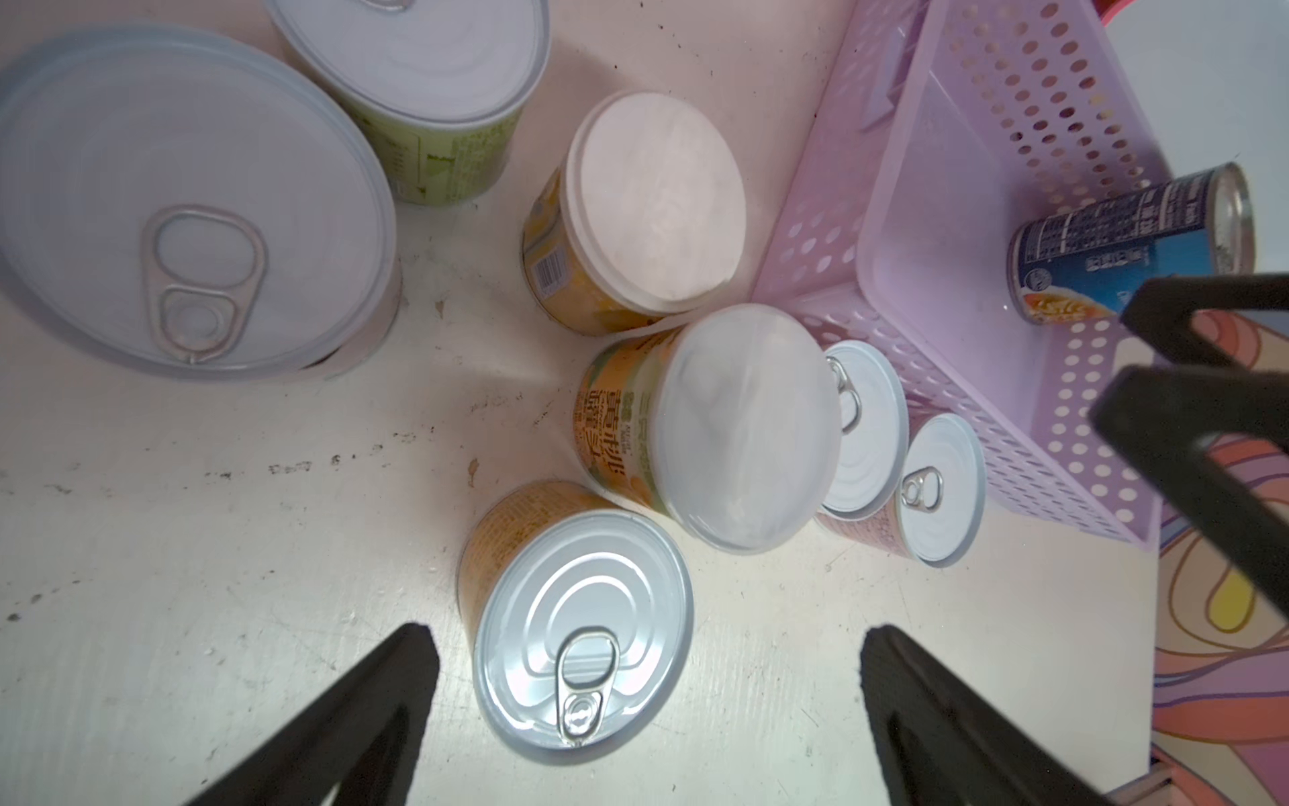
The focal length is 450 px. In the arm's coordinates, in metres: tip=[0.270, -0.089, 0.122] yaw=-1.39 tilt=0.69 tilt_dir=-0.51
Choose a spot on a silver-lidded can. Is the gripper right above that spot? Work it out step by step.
Silver-lidded can: pixel (575, 594)
Going straight down, the gripper lands at: (568, 575)
Offset right in the picture ≈ 0.002 m
Offset up in the picture ≈ -0.005 m
Picture right, in the arm's axes = (cos(yaw), sin(yaw)) = (cos(-1.39), sin(-1.39)) = (0.180, -0.984)
Picture up, in the arm's axes = (-sin(yaw), cos(yaw)) = (0.984, 0.180)
Move = offset right * picture right + offset up * picture up = 0.002 * (0.180, -0.984) + (-0.005) * (0.984, 0.180) = (-0.005, -0.003) m
Goal = tip + move = (0.270, -0.089) + (-0.005, -0.003) = (0.265, -0.092) m
Distance to move = sqrt((-0.005)^2 + (-0.003)^2) = 0.006 m
Lined up (within 0.02 m)? 0.006 < 0.02, so yes
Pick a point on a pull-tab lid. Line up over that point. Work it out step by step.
Pull-tab lid: pixel (445, 62)
Going straight down, the gripper lands at: (568, 575)
Offset right in the picture ≈ -0.037 m
Offset up in the picture ≈ 0.140 m
Picture right, in the arm's axes = (cos(yaw), sin(yaw)) = (cos(-1.39), sin(-1.39)) = (0.180, -0.984)
Picture up, in the arm's axes = (-sin(yaw), cos(yaw)) = (0.984, 0.180)
Move = offset right * picture right + offset up * picture up = -0.037 * (0.180, -0.984) + 0.140 * (0.984, 0.180) = (0.131, 0.062) m
Goal = tip + move = (0.270, -0.089) + (0.131, 0.062) = (0.401, -0.027) m
Distance to move = sqrt(0.131^2 + 0.062^2) = 0.145 m
Lined up already (within 0.02 m)? 0.145 >= 0.02, so no
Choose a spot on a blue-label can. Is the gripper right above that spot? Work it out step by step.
Blue-label can: pixel (1085, 256)
Going straight down, the gripper lands at: (568, 575)
Offset right in the picture ≈ 0.400 m
Offset up in the picture ≈ 0.158 m
Picture right, in the arm's axes = (cos(yaw), sin(yaw)) = (cos(-1.39), sin(-1.39)) = (0.180, -0.984)
Picture up, in the arm's axes = (-sin(yaw), cos(yaw)) = (0.984, 0.180)
Move = offset right * picture right + offset up * picture up = 0.400 * (0.180, -0.984) + 0.158 * (0.984, 0.180) = (0.227, -0.365) m
Goal = tip + move = (0.270, -0.089) + (0.227, -0.365) = (0.497, -0.454) m
Distance to move = sqrt(0.227^2 + (-0.365)^2) = 0.430 m
Lined up (within 0.02 m)? 0.430 >= 0.02, so no
